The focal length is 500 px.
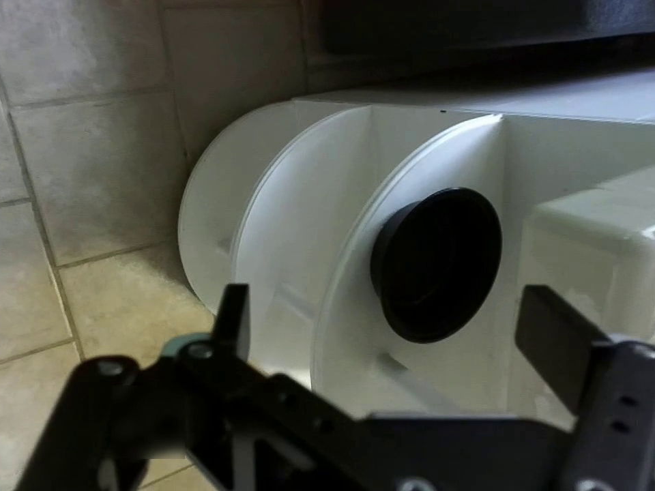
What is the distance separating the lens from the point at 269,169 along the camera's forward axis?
0.77 metres

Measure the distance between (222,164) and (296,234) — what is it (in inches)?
10.64

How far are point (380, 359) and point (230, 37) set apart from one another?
72.7 centimetres

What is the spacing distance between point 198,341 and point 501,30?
2.437ft

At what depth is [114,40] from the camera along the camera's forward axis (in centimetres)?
89.0

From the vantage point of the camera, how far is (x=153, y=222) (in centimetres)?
102.0

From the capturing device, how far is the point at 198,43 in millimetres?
971

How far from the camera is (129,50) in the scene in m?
0.91

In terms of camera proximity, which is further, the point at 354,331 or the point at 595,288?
the point at 354,331

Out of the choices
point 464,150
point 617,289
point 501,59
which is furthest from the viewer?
point 501,59

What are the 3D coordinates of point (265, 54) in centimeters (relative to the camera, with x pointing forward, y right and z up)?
(105.2, -13.2, 40.4)

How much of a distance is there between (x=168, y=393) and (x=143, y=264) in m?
0.99

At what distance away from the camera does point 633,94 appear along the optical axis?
67.4 cm

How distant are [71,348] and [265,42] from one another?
75.4cm

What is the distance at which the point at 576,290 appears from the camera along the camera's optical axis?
0.26 metres

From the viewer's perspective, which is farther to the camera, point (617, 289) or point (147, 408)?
point (617, 289)

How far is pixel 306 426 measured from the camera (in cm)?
8.4

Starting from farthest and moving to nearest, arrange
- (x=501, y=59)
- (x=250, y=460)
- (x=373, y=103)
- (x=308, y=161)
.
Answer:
(x=501, y=59)
(x=373, y=103)
(x=308, y=161)
(x=250, y=460)

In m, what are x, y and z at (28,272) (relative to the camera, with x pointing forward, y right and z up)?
(0.913, -0.571, -0.052)

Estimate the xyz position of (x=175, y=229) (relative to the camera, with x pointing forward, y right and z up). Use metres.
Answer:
(1.048, -0.327, 0.034)

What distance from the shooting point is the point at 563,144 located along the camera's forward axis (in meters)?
0.57

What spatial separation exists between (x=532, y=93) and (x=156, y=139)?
678mm

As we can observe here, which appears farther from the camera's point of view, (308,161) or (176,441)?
(308,161)
